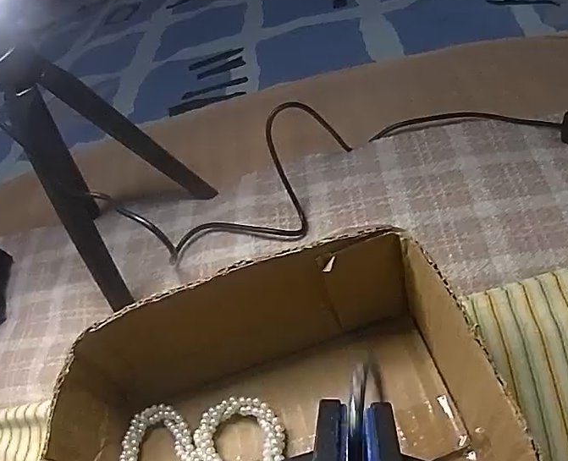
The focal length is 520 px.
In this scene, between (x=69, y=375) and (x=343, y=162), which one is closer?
(x=69, y=375)

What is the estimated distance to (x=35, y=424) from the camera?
0.27 m

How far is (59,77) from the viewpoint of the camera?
0.28 metres

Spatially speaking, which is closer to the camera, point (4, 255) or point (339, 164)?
point (339, 164)

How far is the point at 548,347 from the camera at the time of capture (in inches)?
8.42

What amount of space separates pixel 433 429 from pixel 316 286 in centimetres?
8.0

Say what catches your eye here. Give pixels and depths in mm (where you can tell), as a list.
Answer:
- black tripod (69, 164): 287 mm
- white pearl necklace (205, 452)
- thin metal bangle (361, 380)
- cardboard box (450, 308): 184 mm

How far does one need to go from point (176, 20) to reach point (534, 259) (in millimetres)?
619

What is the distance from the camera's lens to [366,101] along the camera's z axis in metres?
0.39

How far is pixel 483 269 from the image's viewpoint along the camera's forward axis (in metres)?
0.26

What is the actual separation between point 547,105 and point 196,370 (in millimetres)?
294

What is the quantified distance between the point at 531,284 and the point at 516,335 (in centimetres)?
3.1

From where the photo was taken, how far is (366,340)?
24.2 centimetres

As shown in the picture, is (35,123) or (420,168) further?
(420,168)

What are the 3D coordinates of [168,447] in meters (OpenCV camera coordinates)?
(-0.058, 0.103, 0.234)

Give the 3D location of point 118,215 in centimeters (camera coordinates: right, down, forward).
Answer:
(-12.8, -1.3, 38.9)

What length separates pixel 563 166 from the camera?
0.951 feet

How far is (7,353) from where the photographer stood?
324mm
